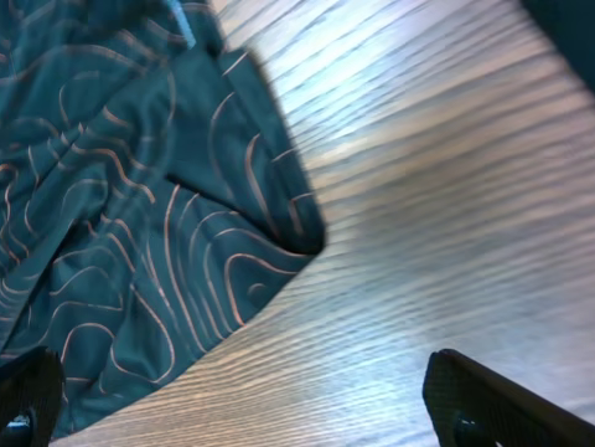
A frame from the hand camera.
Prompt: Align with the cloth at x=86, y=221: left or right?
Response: left

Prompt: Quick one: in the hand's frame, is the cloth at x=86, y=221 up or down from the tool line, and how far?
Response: down 0.032 meters

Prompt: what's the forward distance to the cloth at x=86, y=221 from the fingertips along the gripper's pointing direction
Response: approx. 0.154 meters

